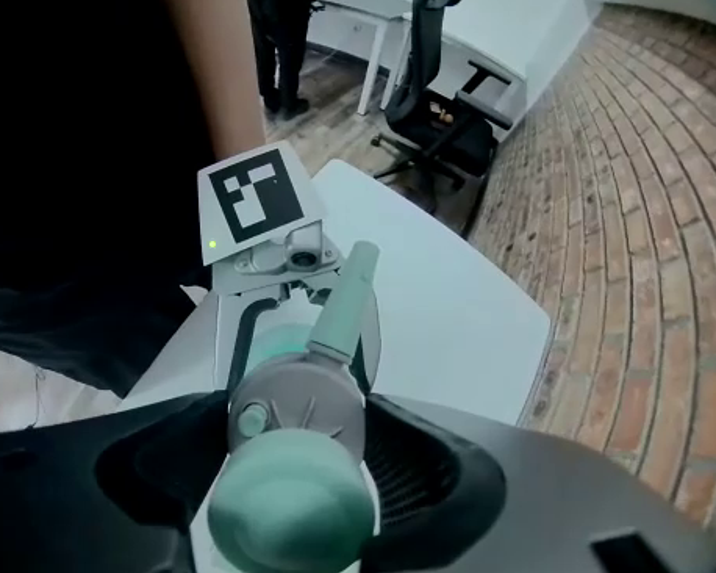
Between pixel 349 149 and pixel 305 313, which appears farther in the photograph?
pixel 349 149

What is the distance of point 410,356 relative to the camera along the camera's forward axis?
0.39m

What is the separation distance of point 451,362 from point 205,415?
1.339 feet

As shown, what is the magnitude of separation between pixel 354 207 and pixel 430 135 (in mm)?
885

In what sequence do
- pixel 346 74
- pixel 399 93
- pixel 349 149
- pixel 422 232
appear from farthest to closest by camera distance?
pixel 346 74
pixel 349 149
pixel 399 93
pixel 422 232

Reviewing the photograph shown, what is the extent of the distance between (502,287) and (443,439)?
50.3 cm

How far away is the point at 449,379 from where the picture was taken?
0.39 meters

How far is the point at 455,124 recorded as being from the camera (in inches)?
34.90

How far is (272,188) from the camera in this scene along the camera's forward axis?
14.8cm

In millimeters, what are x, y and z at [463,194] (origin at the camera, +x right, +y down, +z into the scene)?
(725, -599, 1530)

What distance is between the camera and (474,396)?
395 mm

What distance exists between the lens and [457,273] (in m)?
0.45

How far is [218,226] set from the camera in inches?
5.44

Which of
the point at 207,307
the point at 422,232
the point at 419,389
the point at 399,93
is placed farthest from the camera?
the point at 399,93

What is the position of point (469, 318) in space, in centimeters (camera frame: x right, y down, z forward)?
(20.7, 5.8, 43.3)

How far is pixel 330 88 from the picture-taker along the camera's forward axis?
162.7 centimetres

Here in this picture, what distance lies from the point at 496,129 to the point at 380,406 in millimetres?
2444

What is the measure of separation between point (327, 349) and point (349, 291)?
31 mm

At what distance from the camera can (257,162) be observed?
0.461 feet

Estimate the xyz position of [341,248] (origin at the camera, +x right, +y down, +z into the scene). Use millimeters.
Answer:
(-28, -67, 411)

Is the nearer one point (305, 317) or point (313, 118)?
point (305, 317)

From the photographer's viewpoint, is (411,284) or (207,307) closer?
(207,307)
